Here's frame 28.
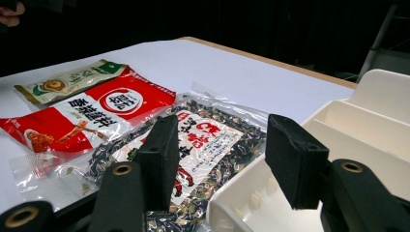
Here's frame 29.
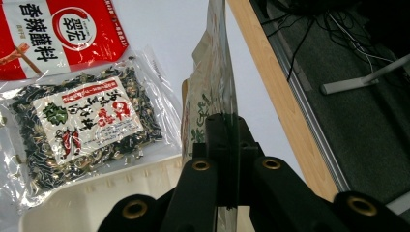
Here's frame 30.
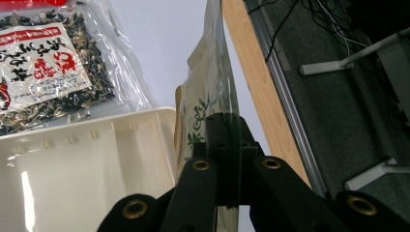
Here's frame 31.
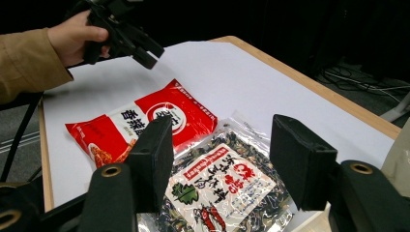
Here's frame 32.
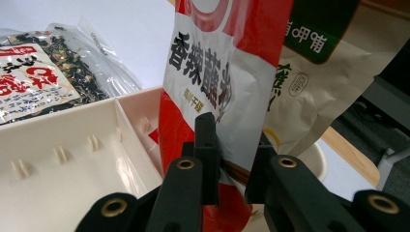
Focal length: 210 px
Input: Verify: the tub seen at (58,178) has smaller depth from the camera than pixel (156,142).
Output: yes
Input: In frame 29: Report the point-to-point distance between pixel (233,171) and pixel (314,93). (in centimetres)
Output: 146.6
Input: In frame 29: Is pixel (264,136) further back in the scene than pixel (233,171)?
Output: yes
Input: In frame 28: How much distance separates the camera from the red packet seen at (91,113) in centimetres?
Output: 31.5
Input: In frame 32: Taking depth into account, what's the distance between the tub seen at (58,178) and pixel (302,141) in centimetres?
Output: 18.9
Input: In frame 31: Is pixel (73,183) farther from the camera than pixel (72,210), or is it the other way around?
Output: pixel (73,183)
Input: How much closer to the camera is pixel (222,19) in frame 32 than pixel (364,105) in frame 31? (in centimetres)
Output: 142.7
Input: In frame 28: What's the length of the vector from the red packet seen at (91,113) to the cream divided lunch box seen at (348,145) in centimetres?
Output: 32.6
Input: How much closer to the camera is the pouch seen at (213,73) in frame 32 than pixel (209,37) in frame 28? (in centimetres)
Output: 154.5
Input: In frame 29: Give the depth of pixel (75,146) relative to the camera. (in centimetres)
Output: 28.6
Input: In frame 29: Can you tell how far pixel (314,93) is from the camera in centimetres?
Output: 135.1
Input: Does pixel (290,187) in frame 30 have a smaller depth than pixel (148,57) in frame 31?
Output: yes
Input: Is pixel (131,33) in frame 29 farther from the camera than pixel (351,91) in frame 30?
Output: no
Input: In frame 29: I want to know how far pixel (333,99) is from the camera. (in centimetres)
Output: 136.5
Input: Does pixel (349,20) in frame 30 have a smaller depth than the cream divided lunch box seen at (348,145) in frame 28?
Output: no
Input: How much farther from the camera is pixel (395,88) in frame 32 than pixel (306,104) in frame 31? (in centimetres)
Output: 84.3
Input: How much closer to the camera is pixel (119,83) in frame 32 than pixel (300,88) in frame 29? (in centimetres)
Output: 108.8
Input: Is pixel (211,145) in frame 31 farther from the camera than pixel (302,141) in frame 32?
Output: yes
